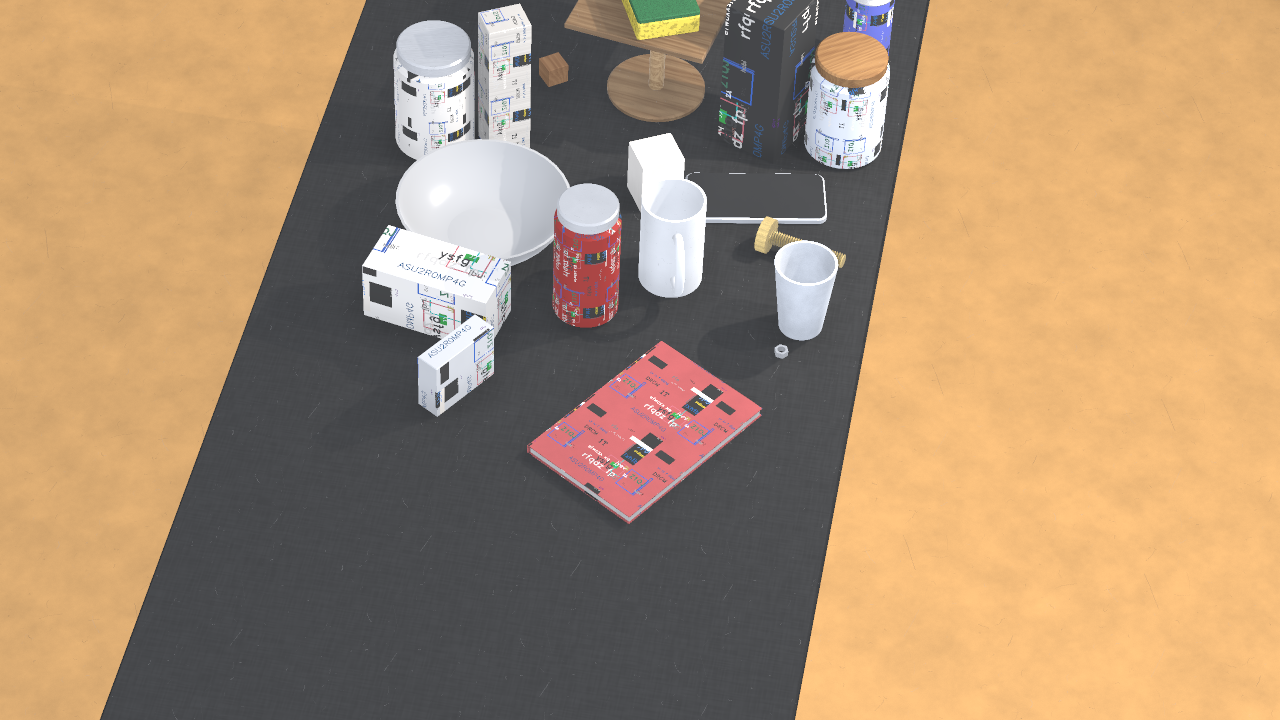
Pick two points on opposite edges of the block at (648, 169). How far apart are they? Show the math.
True span: about 6.8 cm
Endpoints: (627, 180), (681, 153)
Apparent span = sqrt((681 - 627)^2 + (180 - 153)^2) = 60 px
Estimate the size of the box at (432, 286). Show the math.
True span: about 16.2 cm
Endpoints: (362, 265), (510, 310)
Apparent span = sqrt((510 - 362)^2 + (310 - 265)^2) = 155 px
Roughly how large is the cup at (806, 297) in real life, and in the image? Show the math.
True span: about 10.2 cm
Endpoints: (806, 241), (806, 339)
Apparent span = 339 - 241 = 98 px
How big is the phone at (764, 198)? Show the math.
True span: about 12.8 cm
Endpoints: (707, 198), (825, 198)
Apparent span = 825 - 707 = 118 px
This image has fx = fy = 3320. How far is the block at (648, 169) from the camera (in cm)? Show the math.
Distance = focal length * true span / apparent span = 3320 * 6.8 / 60 = 376.3 cm
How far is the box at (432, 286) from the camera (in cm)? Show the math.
Distance = focal length * true span / apparent span = 3320 * 16.2 / 155 = 347.0 cm
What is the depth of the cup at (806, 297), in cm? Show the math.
Distance = focal length * true span / apparent span = 3320 * 10.2 / 98 = 345.6 cm
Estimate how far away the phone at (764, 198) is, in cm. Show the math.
Distance = focal length * true span / apparent span = 3320 * 12.8 / 118 = 360.1 cm
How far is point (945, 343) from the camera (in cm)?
451.6
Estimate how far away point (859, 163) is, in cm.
362.6
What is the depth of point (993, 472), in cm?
435.7
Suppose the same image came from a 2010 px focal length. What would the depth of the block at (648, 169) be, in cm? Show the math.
Distance = focal length * true span / apparent span = 2010 * 6.8 / 60 = 227.8 cm
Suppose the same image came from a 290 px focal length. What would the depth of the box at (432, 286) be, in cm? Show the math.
Distance = focal length * true span / apparent span = 290 * 16.2 / 155 = 30.3 cm
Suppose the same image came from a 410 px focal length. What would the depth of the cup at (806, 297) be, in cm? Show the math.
Distance = focal length * true span / apparent span = 410 * 10.2 / 98 = 42.7 cm
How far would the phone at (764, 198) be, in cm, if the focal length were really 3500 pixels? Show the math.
Distance = focal length * true span / apparent span = 3500 * 12.8 / 118 = 379.7 cm
